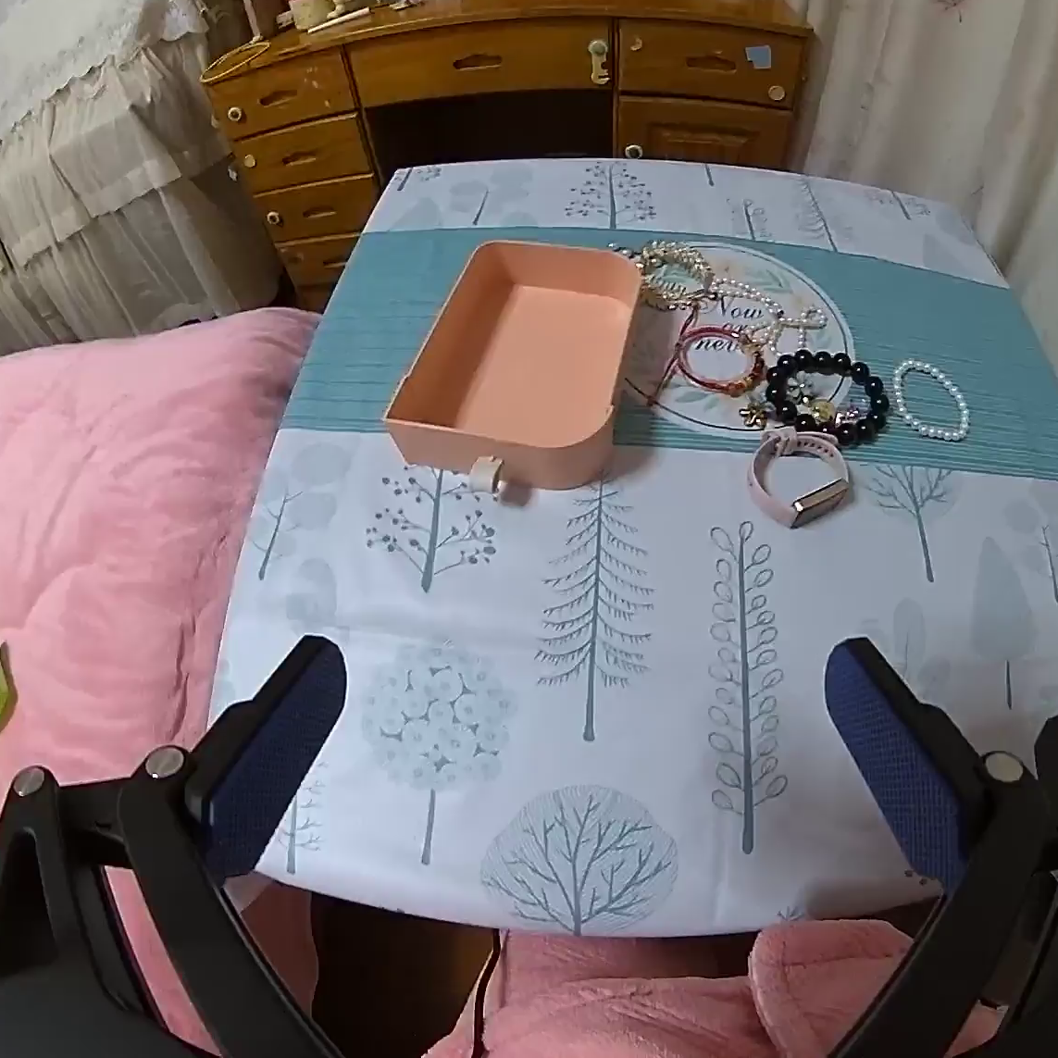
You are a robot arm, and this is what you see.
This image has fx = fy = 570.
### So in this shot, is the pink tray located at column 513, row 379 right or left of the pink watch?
left

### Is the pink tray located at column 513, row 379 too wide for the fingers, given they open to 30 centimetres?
no

